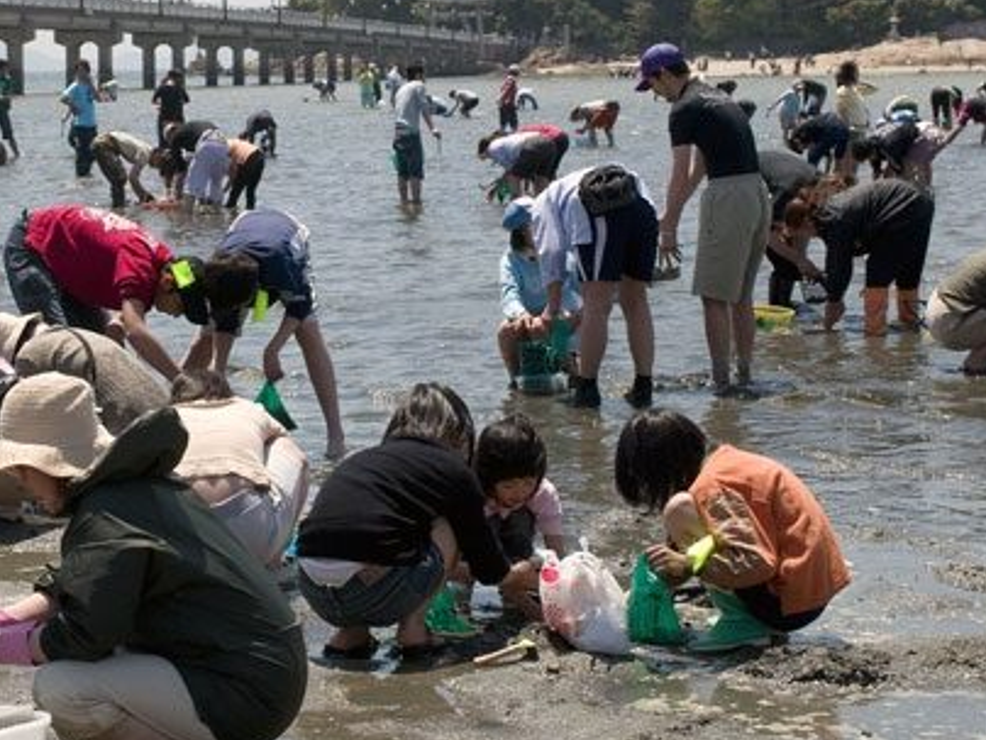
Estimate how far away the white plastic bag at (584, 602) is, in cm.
688.3
